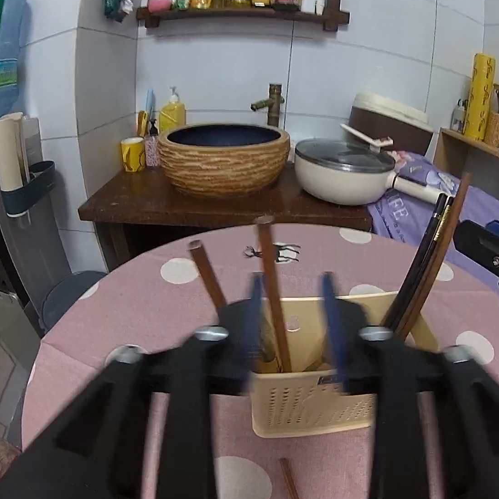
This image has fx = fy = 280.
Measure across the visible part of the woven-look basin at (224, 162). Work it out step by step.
Real span ≈ 34.2 cm
Edge pixels: (158, 160), (287, 160)
Apparent span = 287 − 158 = 129 px
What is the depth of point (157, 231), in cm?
78.2
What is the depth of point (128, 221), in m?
0.627
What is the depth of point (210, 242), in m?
0.534
